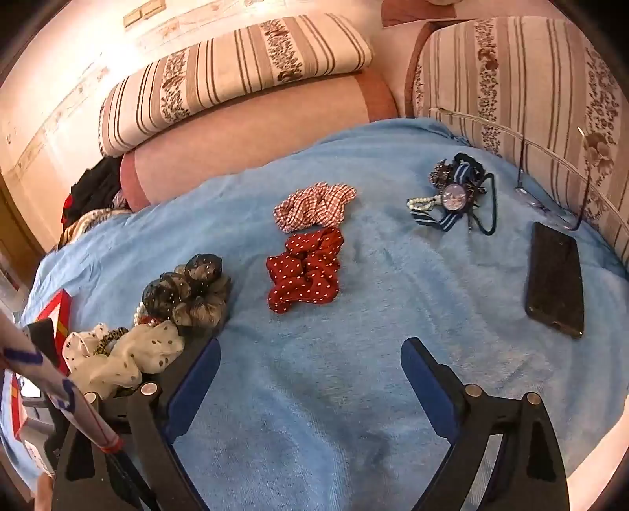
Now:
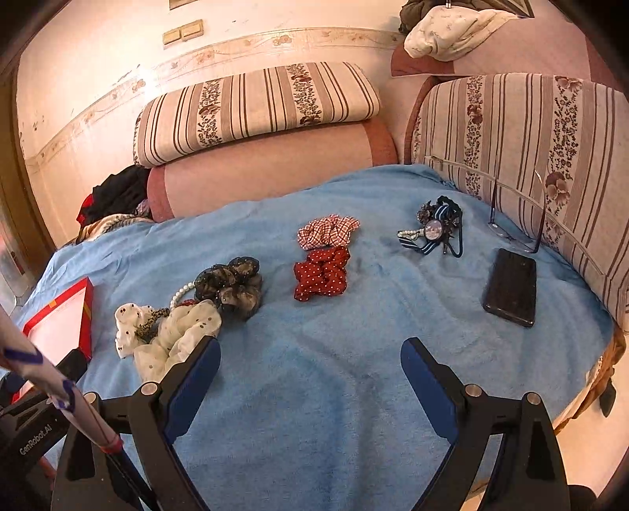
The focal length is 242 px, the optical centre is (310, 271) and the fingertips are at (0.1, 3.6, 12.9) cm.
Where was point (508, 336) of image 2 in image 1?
[557, 356]
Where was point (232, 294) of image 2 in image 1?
[186, 312]
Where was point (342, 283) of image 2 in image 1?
[331, 287]
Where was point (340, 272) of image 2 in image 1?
[330, 267]
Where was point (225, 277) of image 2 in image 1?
[176, 289]
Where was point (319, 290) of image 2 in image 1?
[300, 297]
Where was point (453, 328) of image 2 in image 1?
[494, 353]
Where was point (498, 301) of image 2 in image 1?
[542, 302]
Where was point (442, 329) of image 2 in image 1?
[479, 355]
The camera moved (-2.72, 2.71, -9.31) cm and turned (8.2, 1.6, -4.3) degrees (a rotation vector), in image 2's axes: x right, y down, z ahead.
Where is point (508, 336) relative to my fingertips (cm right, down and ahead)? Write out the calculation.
In image 1: (557, 356)
Lens distortion: too large to triangulate
Estimated depth ~ 19.9 cm
Right of the camera ~ 22.7 cm
Down from the camera ~ 7.5 cm
Offset = (right, down, depth) - fingertips = (22.7, 7.5, 19.9) - (0.1, 3.6, 12.9) = (22.6, 3.9, 7.0) cm
Between the fingers? no
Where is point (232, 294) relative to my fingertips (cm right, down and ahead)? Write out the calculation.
In image 1: (186, 312)
Lens distortion: too large to triangulate
Estimated depth ~ 27.8 cm
Right of the camera ~ -9.3 cm
Down from the camera ~ 2.8 cm
Offset = (right, down, depth) - fingertips = (-9.3, 2.8, 27.8) - (0.1, 3.6, 12.9) = (-9.4, -0.8, 14.9) cm
Between the fingers? no
